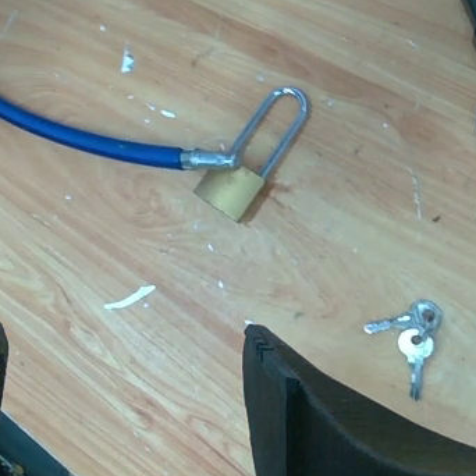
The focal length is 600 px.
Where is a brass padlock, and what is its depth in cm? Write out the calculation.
Location: (227, 188)
Endpoints: (216, 207), (295, 88)
Size in pixels = sqrt((295 - 216)^2 + (207 - 88)^2) = 143 px
Physical size: about 7.4 cm
Depth = focal length * physical size / size in pixels = 600 * 7.4 / 143 = 31.0 cm
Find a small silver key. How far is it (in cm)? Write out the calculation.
Location: (415, 348)
Endpoints: (416, 329), (416, 400)
Size in pixels = 400 - 329 = 71 px
Physical size: about 3.4 cm
Depth = focal length * physical size / size in pixels = 600 * 3.4 / 71 = 28.7 cm
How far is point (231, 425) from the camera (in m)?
0.320
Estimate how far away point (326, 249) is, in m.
0.302
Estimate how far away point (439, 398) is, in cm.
27.9
